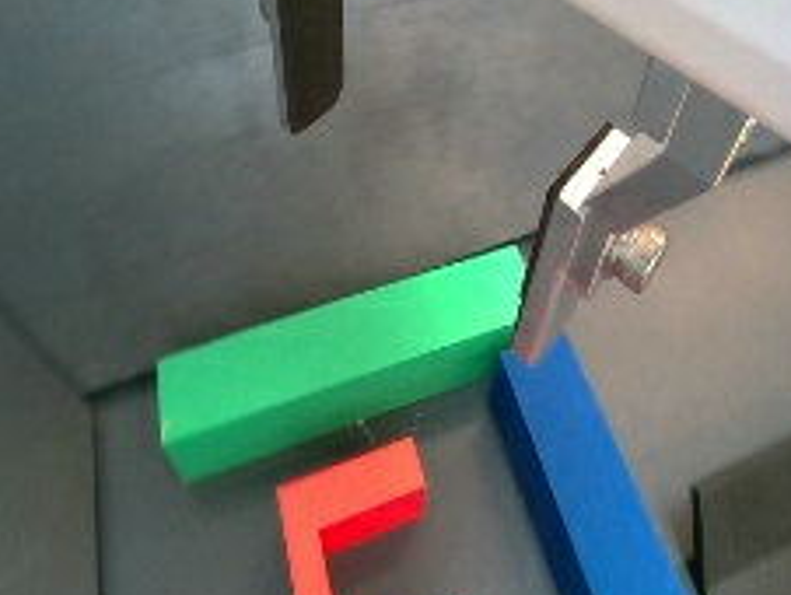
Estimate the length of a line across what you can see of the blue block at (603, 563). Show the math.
Actual size ≈ 4.8 cm
Endpoints: (556, 584), (659, 539)
Size in the image = √((659 - 556)² + (584 - 539)²) = 112 px
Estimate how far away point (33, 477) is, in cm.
26.2
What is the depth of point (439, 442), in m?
0.300
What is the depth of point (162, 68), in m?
0.299
